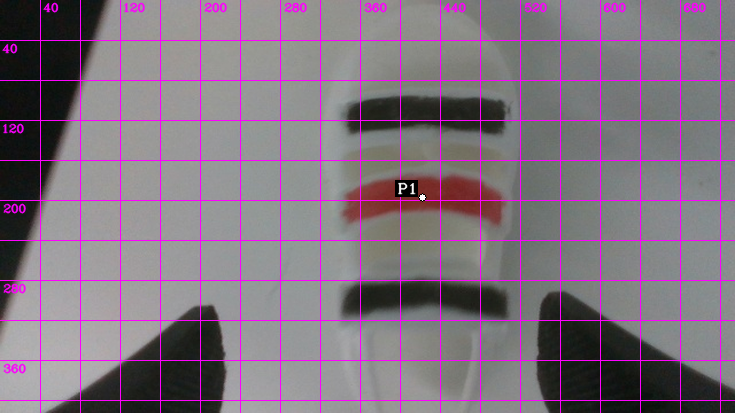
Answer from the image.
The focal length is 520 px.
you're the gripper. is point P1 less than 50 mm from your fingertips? Yes.
